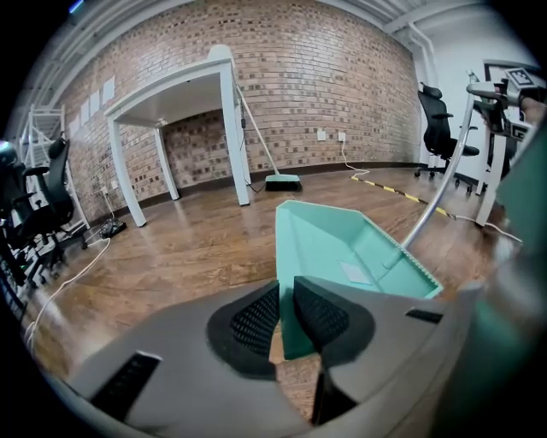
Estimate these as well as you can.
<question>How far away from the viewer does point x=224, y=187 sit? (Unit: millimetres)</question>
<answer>1114</answer>
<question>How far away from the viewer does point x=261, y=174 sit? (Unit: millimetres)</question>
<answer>1161</answer>
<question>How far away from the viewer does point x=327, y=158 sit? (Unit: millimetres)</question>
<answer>1218</answer>
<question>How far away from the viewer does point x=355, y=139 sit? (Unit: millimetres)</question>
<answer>1175</answer>
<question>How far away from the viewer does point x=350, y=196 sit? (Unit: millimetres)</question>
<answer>637</answer>
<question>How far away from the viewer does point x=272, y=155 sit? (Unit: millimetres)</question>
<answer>1106</answer>
